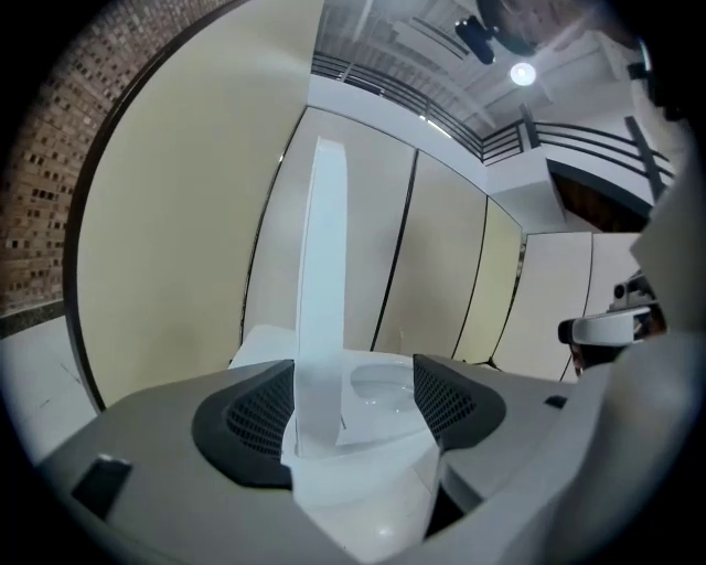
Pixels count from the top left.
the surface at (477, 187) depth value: 125.7 cm
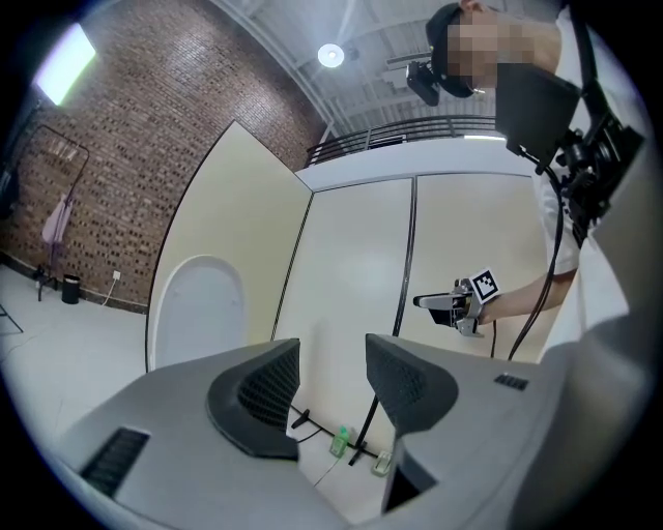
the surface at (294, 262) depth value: 123.5 cm
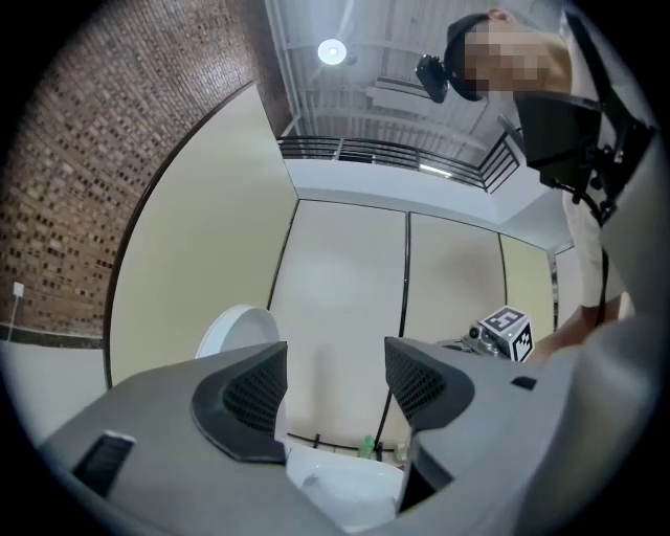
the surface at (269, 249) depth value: 91.7 cm
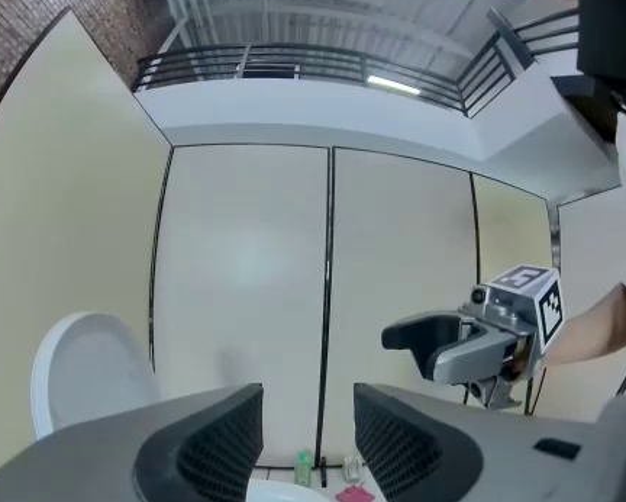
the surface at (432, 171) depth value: 116.2 cm
